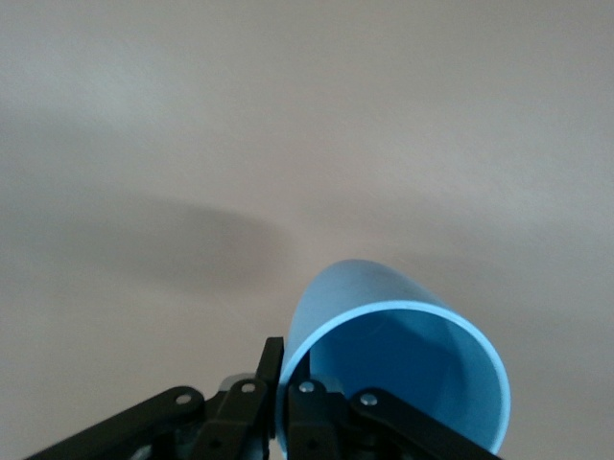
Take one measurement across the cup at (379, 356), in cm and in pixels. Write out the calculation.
True size: about 7.0 cm
Opposite edges: (285, 357), (498, 356)
Size in pixels = sqrt((498 - 285)^2 + (357 - 356)^2) = 213 px
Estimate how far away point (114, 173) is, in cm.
30.4
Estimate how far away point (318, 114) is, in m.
0.306
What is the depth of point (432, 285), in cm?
34.1
